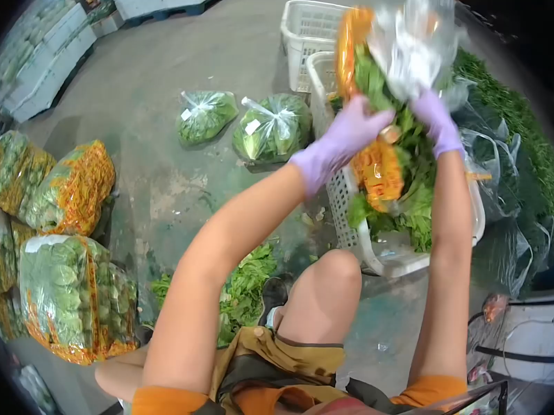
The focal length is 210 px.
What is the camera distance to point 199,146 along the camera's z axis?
35.17 inches

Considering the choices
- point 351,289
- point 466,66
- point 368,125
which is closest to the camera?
point 368,125

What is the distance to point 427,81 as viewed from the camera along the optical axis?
28.1cm

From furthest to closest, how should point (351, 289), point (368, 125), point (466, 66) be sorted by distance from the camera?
point (466, 66) → point (351, 289) → point (368, 125)

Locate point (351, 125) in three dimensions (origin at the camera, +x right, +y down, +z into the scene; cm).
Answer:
(8.8, -9.8, 22.9)

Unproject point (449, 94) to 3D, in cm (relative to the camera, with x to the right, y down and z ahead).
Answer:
(35.2, -23.2, 28.0)

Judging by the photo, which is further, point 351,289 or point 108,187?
point 108,187

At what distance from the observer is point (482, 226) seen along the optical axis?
443 mm

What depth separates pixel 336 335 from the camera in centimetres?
35.7

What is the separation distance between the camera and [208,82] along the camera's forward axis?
3.174 feet

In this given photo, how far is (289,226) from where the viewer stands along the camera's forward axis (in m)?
0.821

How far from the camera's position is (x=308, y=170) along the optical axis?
0.231 metres

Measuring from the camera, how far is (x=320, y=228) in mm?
820

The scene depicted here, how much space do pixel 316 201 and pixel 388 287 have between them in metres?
0.464

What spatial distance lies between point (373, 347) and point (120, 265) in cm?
119.8

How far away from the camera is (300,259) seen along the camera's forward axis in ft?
2.607

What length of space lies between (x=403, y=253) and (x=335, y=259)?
286 mm

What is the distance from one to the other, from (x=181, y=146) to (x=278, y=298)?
0.772 m

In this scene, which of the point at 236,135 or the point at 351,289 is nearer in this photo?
the point at 351,289

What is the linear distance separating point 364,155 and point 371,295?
603 mm

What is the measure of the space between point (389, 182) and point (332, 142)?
0.656 feet

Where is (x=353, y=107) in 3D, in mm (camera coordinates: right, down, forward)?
(100, -133, 246)
